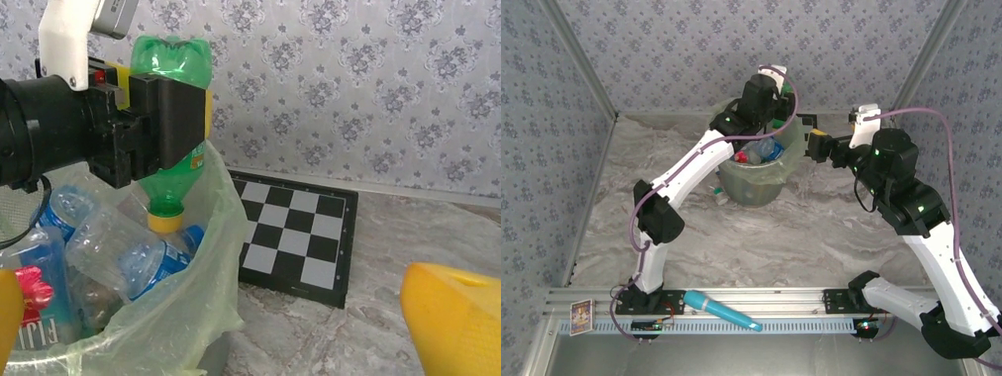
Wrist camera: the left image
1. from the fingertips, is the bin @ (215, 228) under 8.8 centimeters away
Nope
